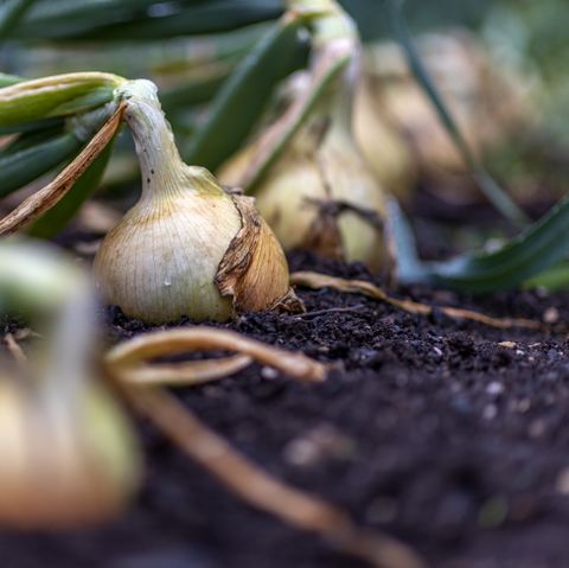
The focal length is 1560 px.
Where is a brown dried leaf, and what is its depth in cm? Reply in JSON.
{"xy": [407, 305], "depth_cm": 66.6}
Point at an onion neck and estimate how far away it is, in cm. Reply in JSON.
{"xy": [159, 147], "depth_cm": 59.7}
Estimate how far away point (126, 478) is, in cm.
43.9
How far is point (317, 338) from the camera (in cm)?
57.9
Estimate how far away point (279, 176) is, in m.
0.741
